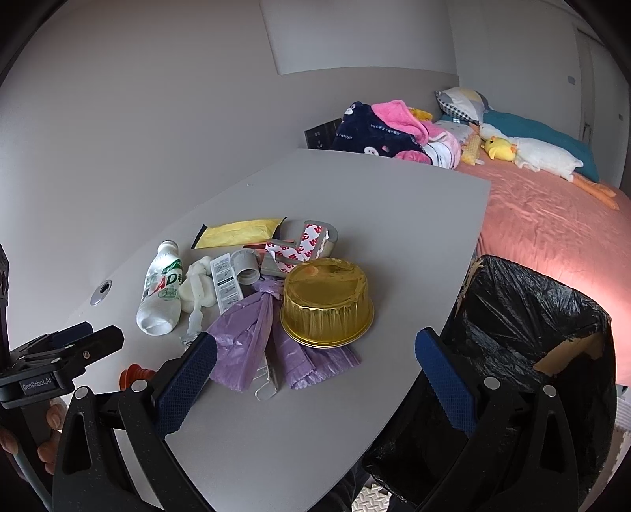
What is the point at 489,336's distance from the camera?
390 mm

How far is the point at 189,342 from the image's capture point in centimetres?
21.5

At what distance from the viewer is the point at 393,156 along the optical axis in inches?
20.74

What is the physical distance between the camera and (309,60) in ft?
1.629

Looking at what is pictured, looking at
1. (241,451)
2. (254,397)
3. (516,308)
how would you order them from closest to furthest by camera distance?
(241,451)
(254,397)
(516,308)

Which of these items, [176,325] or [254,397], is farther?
[176,325]

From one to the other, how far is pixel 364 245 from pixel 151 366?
0.277 m

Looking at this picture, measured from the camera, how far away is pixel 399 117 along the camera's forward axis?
0.532 metres

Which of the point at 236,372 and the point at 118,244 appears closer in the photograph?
the point at 236,372

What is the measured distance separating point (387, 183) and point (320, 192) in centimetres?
11.1

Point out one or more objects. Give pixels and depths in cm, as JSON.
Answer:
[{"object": "purple bag", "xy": [252, 335], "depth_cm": 17.7}]

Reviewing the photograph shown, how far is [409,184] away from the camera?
358 millimetres

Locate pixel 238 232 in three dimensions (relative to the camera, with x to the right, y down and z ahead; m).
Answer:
(-0.104, -0.045, 0.309)

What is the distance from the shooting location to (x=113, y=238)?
0.339m

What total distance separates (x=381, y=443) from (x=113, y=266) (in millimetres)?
525

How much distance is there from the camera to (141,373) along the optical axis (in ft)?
0.534

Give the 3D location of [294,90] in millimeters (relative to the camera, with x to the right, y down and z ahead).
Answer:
(-57, -463, 514)

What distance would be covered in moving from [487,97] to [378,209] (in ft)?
9.210
